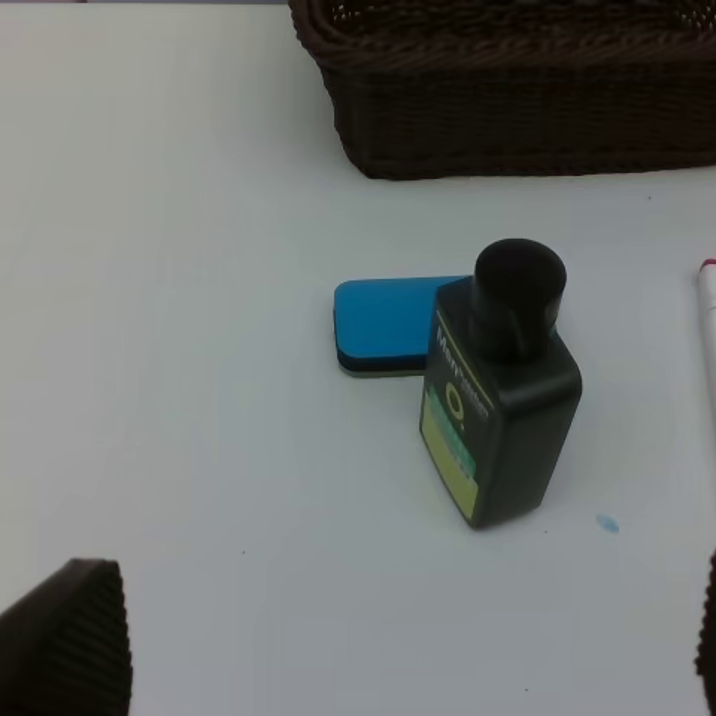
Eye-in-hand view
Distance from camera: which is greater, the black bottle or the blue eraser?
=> The blue eraser
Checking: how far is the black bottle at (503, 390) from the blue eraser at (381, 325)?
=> 5.2 inches
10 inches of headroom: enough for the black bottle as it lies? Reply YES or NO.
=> YES
